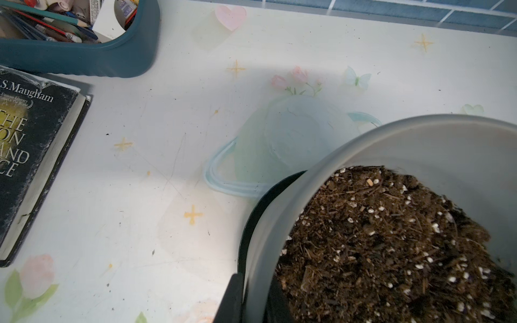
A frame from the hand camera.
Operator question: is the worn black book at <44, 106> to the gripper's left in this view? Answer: Yes
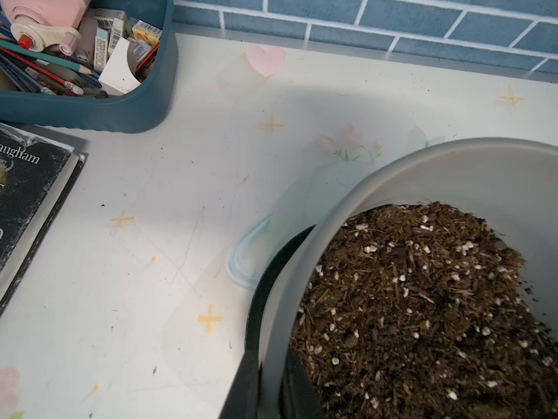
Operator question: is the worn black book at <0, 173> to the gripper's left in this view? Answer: Yes
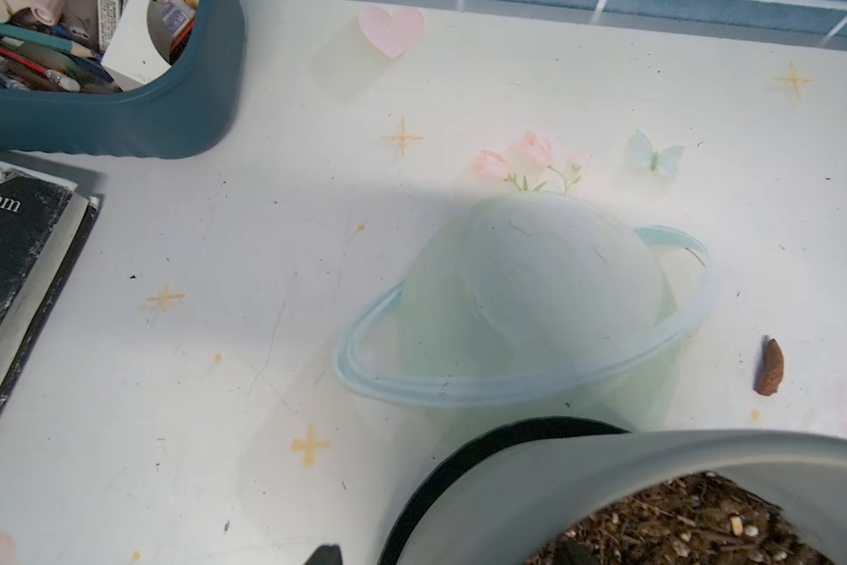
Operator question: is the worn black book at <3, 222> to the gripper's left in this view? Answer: Yes
